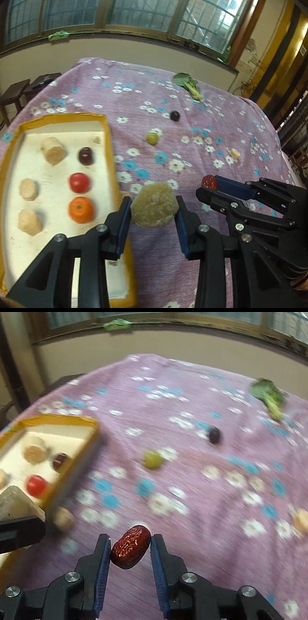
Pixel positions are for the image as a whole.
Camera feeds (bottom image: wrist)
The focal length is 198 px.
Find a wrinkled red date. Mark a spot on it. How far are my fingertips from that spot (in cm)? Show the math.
Where the fingertips would meet: pixel (129, 543), depth: about 12.9 cm
Wrinkled red date: pixel (131, 547), depth: about 11.1 cm
Ahead = object depth - fingertip depth = 11.1 - 12.9 = -1.8 cm
Right of the fingertips: about 0.1 cm
Down from the fingertips: about -0.3 cm
Distance = sqrt(ahead^2 + right^2 + down^2) = sqrt((-1.8)^2 + 0.1^2 + (-0.3)^2) = 1.8 cm
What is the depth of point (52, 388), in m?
1.297
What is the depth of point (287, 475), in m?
0.222
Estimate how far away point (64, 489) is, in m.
0.233
